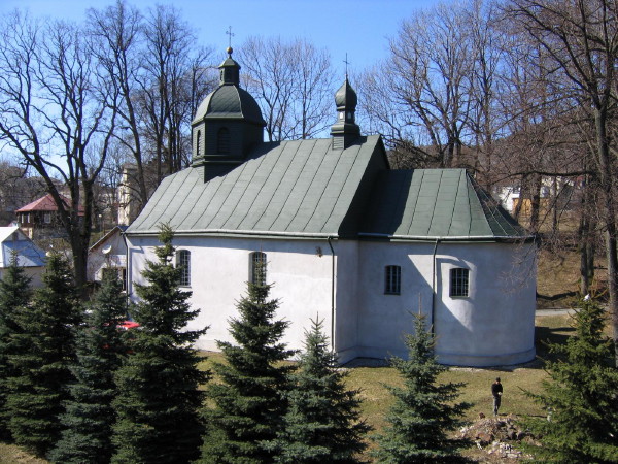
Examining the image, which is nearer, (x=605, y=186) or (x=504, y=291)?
(x=605, y=186)

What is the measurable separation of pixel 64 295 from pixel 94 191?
1435 inches

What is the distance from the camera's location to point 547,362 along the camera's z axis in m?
8.71

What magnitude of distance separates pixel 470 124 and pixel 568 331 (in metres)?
13.2

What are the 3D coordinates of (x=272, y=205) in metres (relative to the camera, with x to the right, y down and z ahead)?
(-1.33, -0.96, 20.09)

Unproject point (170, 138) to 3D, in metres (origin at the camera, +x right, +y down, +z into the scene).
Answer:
(-9.12, -6.14, 36.28)

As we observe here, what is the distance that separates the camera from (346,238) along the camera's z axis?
18328mm

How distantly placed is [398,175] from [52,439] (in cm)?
1393

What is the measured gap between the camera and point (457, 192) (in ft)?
62.8

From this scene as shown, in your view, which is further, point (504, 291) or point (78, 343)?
point (504, 291)

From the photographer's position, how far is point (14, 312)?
51.0 feet

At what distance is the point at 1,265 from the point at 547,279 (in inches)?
1276

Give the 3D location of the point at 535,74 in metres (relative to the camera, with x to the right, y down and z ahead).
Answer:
(5.77, -4.01, 14.08)

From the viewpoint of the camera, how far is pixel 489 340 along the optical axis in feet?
58.6

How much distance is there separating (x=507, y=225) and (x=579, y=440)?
35.3 ft

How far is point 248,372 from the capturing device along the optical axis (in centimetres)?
1037

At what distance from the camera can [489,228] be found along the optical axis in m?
17.8

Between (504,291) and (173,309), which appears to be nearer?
(173,309)

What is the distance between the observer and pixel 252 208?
20344mm

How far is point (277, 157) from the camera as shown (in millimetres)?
21984

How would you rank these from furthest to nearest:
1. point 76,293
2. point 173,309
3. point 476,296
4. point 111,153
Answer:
point 111,153 → point 476,296 → point 76,293 → point 173,309

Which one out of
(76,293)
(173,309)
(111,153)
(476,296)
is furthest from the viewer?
(111,153)

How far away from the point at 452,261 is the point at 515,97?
6.06m
